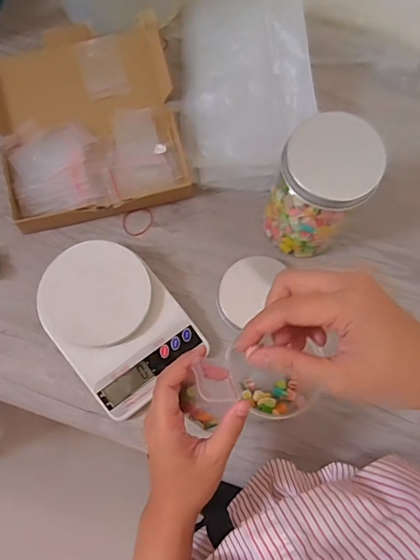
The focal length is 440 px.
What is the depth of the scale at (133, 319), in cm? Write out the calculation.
Edge pixels: (46, 267), (151, 398)
True span: about 17.9 cm
Apparent span = sqrt((151 - 46)^2 + (398 - 267)^2) = 168 px
Depth = focal length * true span / apparent span = 440 * 17.9 / 168 = 46.9 cm
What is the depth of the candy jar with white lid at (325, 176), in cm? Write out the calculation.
Edge pixels: (368, 122), (270, 240)
True span: about 15.2 cm
Apparent span = sqrt((368 - 270)^2 + (240 - 122)^2) = 153 px
Depth = focal length * true span / apparent span = 440 * 15.2 / 153 = 43.7 cm
